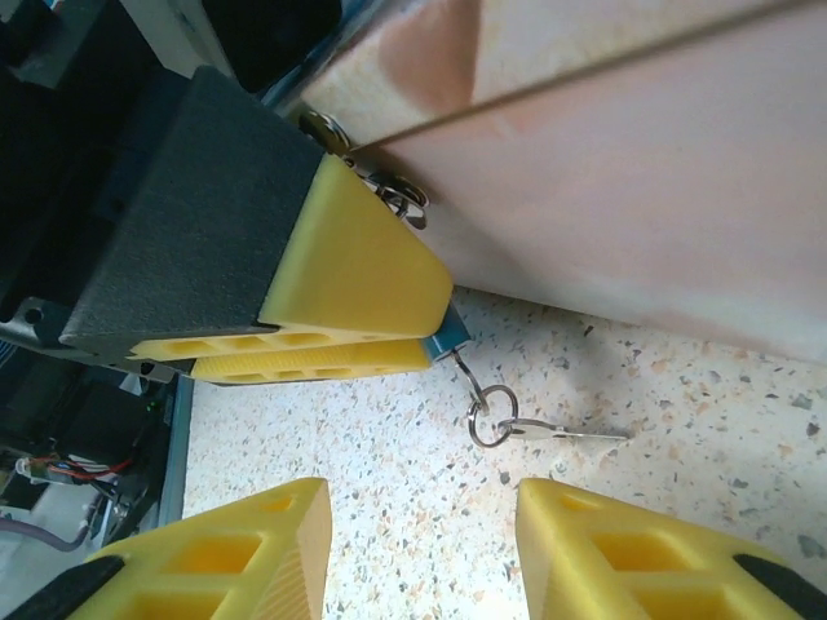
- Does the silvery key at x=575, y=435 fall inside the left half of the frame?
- No
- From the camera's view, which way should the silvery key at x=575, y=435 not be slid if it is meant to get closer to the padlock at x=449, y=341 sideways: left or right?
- Right
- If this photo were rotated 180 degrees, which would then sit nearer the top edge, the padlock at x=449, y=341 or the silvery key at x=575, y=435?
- The silvery key
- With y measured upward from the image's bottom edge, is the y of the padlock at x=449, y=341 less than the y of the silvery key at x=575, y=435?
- No
